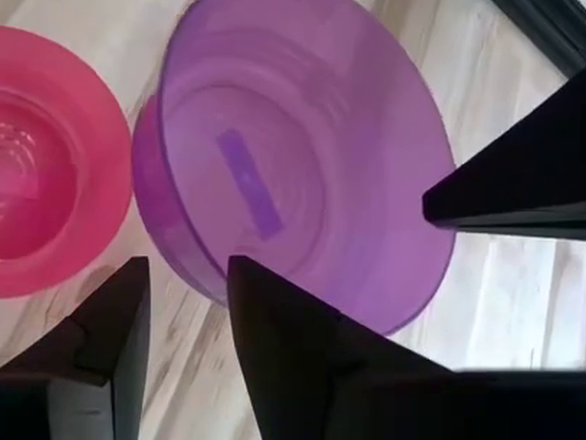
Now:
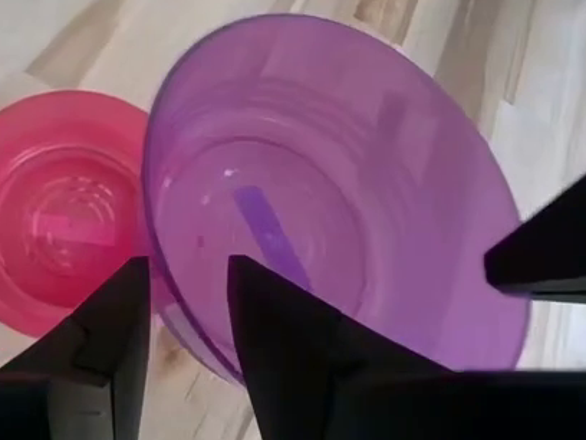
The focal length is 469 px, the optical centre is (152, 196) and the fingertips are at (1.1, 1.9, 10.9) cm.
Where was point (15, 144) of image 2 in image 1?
out of view
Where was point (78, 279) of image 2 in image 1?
out of view
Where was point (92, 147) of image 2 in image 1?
[20, 92]
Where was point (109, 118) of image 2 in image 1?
[44, 62]
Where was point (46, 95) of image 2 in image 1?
out of view
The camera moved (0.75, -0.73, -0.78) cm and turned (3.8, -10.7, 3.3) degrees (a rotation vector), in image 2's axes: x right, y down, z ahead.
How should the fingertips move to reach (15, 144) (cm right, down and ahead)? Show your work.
Same point in image 1: out of view, so can't triangulate
Estimated depth ≈ 23.8 cm
Right of the camera = (x - centre x) * depth / focal length = (15 - 152) * 23.8 / 469 = -7.0 cm
Down from the camera = (y - centre y) * depth / focal length = (144 - 196) * 23.8 / 469 = -2.6 cm
From the fingertips = (right, down, depth) - fingertips = (-7.0, -2.6, 23.8) - (1.1, 1.9, 10.9) = (-8.1, -4.5, 12.9) cm
Between the fingers? no
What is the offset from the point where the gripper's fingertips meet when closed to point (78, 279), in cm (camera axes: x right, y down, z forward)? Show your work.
Same point in image 1: out of view, so can't triangulate
Estimated depth ≈ 24.6 cm
Right of the camera = (x - centre x) * depth / focal length = (78 - 152) * 24.6 / 469 = -3.9 cm
Down from the camera = (y - centre y) * depth / focal length = (279 - 196) * 24.6 / 469 = 4.4 cm
From the fingertips = (right, down, depth) - fingertips = (-3.9, 4.4, 24.6) - (1.1, 1.9, 10.9) = (-5.0, 2.5, 13.7) cm
Between the fingers? no
